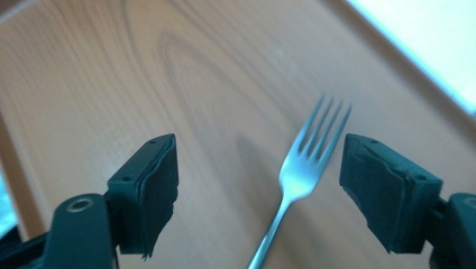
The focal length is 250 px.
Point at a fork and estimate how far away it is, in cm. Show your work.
Location: (307, 159)
Endpoints: (279, 176), (310, 192)
Apparent size = √((310 - 279)² + (192 - 176)²) = 35 px
Actual size ≈ 2.1 cm
Depth = focal length × actual size / apparent size = 250 × 2.1 / 35 = 15.0 cm
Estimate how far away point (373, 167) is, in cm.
8.1
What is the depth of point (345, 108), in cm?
16.2
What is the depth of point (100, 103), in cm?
18.6
